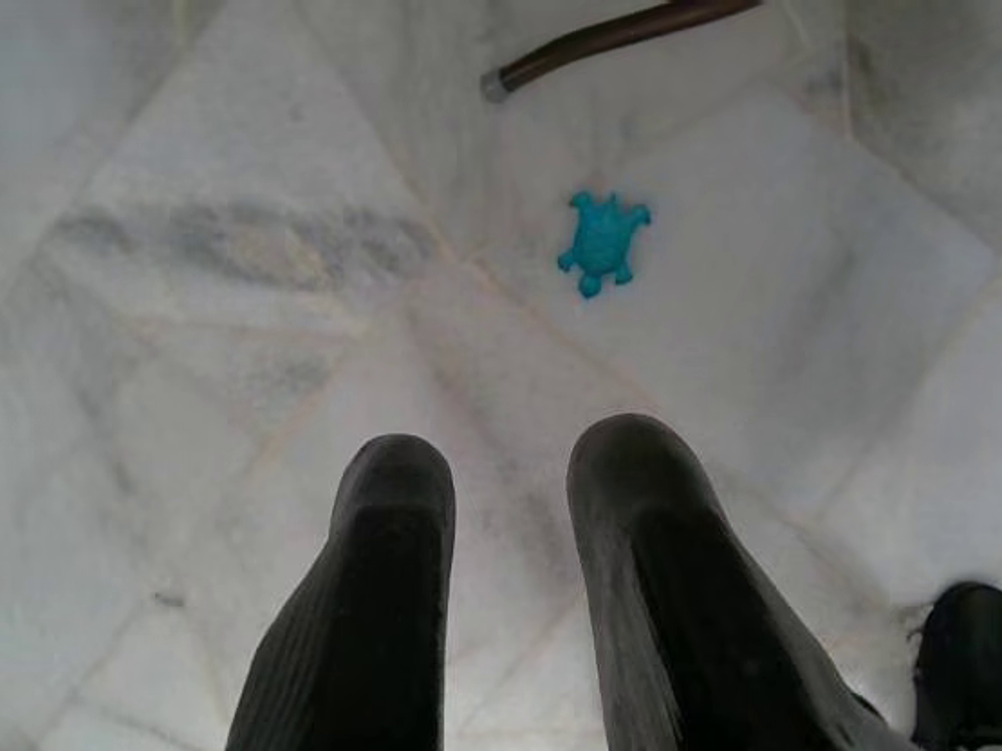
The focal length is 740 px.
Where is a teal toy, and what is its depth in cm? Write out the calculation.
Location: (605, 233)
Endpoints: (582, 294), (616, 195)
Size in pixels = sqrt((616 - 582)^2 + (294 - 195)^2) = 105 px
True size: about 9.3 cm
Depth = focal length * true size / size in pixels = 740 * 9.3 / 105 = 65.5 cm
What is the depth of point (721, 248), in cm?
65.5
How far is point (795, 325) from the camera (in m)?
0.645
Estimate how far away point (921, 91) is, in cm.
64.2
